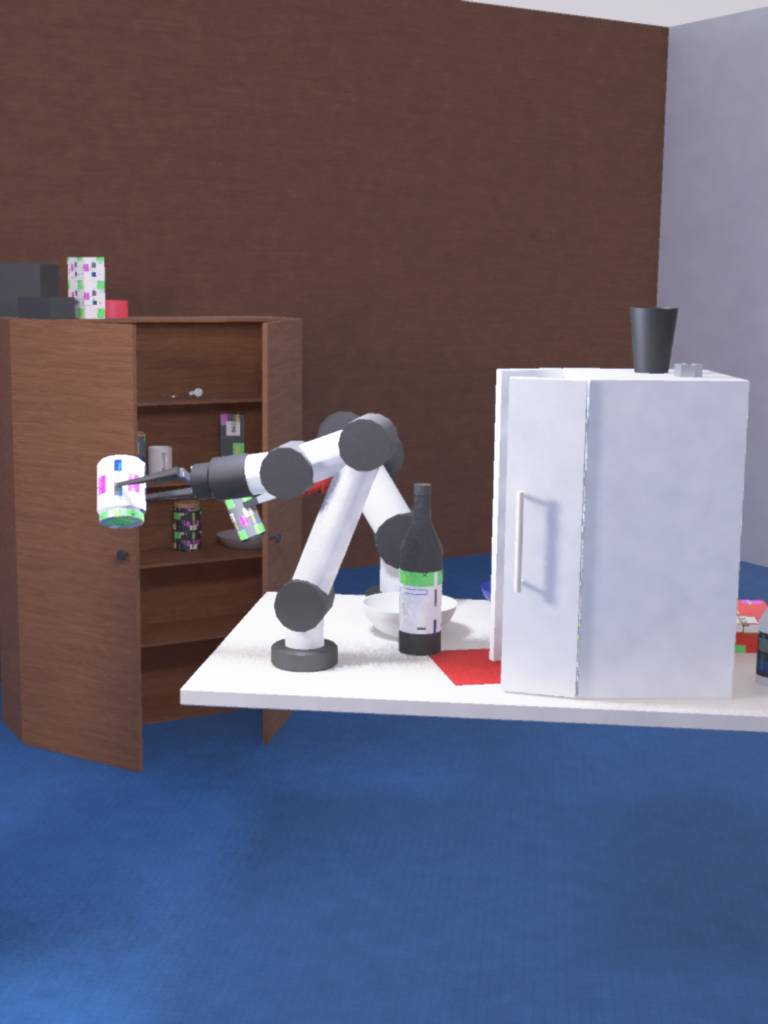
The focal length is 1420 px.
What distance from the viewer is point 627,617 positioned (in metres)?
2.249

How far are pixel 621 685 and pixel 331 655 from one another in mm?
494

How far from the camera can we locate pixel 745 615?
2.617m

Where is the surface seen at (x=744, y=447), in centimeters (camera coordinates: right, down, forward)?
(56.3, -10.1, 220.9)

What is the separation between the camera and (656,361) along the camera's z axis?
7.648 ft

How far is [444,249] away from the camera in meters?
6.374

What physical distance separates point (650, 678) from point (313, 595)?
1.872 ft

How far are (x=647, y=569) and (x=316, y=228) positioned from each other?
407.9 centimetres

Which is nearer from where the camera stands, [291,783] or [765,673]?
[765,673]

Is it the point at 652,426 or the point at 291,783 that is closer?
the point at 652,426

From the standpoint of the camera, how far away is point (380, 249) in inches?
244.47

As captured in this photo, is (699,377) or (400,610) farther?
(400,610)

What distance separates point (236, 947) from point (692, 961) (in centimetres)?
88.9

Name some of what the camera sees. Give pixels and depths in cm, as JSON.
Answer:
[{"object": "cup", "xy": [652, 338], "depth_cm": 232.1}, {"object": "jar", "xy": [122, 498], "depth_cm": 240.7}]

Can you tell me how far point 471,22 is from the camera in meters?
6.269

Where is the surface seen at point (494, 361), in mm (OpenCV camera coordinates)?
(515, -702, 6603)

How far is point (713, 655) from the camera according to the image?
2264mm

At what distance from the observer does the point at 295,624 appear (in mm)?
2392
